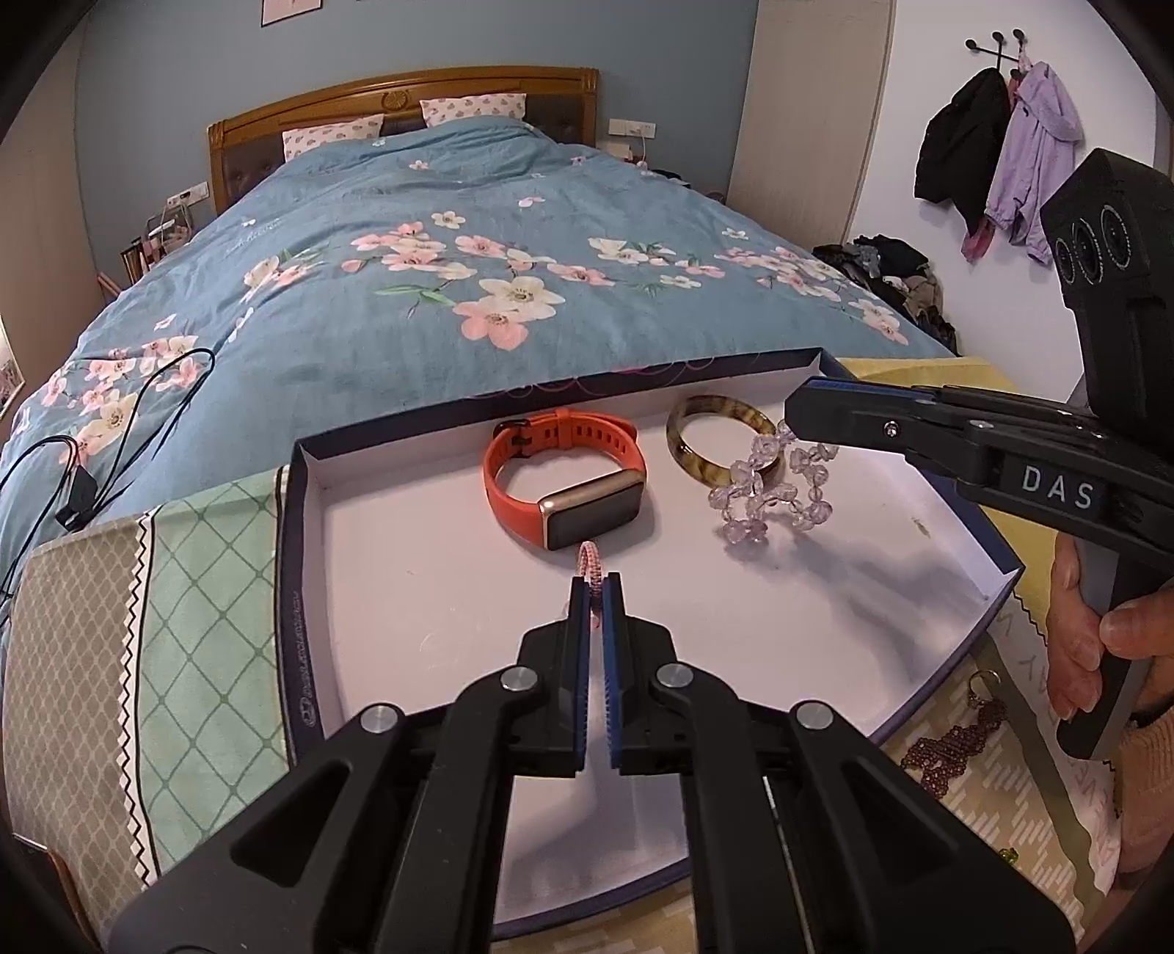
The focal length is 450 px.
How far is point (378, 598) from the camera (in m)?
0.151
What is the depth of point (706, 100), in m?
1.731
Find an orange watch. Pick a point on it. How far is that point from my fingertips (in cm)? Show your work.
Where the fingertips would meet: at (591, 590), depth ≈ 13.1 cm
Orange watch: at (572, 514), depth ≈ 16.1 cm
Ahead = object depth − fingertip depth = 16.1 − 13.1 = 3.0 cm
Right of the fingertips ≈ -0.7 cm
Down from the fingertips ≈ -2.0 cm
Total distance = √(ahead² + right² + down²) = √(3.0² + (-0.7)² + (-2.0)²) = 3.7 cm
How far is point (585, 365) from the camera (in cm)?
39.7
